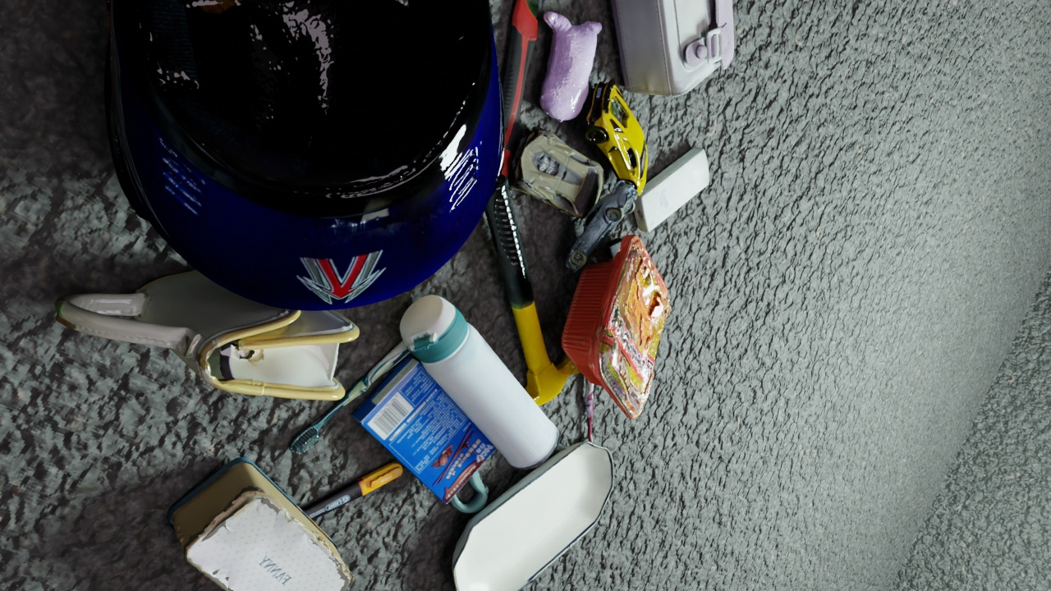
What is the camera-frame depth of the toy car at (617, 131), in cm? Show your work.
Opposite edges: (592, 93), (645, 185)
Physical size across the line of sight: about 12.0 cm
Size in pixels = sqrt((645 - 592)^2 + (185 - 93)^2) = 106 px
Focal length: about 750 px
Distance from the camera = focal length * physical size / size in pixels = 750 * 12.0 / 106 = 84.9 cm
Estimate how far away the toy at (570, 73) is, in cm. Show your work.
Opposite edges: (572, 24), (552, 118)
Physical size across the line of sight: about 10.0 cm
Size in pixels = sqrt((572 - 552)^2 + (118 - 24)^2) = 96 px
Distance from the camera = focal length * physical size / size in pixels = 750 * 10.0 / 96 = 78.1 cm
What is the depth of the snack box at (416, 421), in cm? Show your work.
Opposite edges: (379, 385), (473, 473)
Physical size across the line of sight: about 13.7 cm
Size in pixels = sqrt((473 - 379)^2 + (473 - 385)^2) = 129 px
Distance from the camera = focal length * physical size / size in pixels = 750 * 13.7 / 129 = 79.7 cm
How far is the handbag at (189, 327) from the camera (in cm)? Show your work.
Opposite edges: (55, 306), (345, 390)
Physical size across the line of sight: about 21.7 cm
Size in pixels = sqrt((345 - 55)^2 + (390 - 306)^2) = 302 px
Distance from the camera = focal length * physical size / size in pixels = 750 * 21.7 / 302 = 53.9 cm
